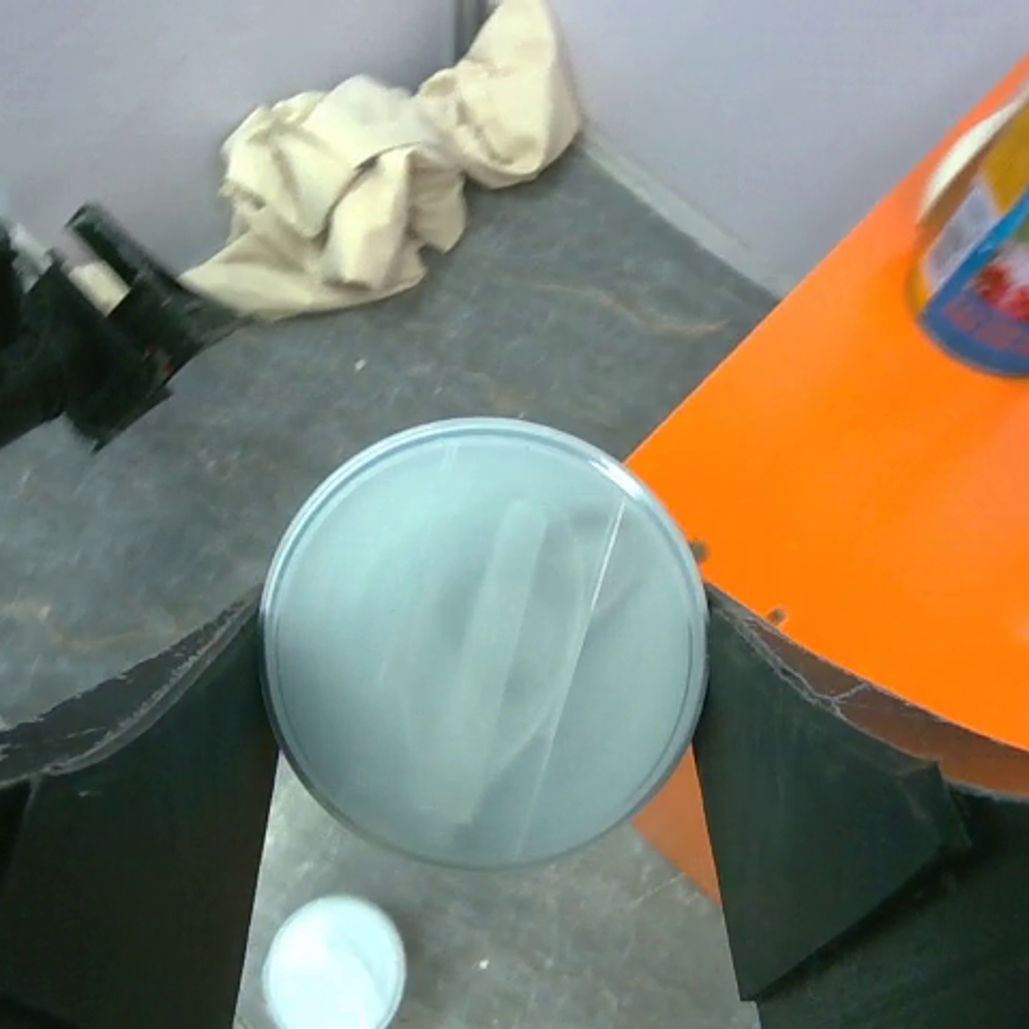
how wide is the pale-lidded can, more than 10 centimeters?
No
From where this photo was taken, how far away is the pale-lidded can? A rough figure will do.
13 centimeters
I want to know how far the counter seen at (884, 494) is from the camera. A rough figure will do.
28 centimeters
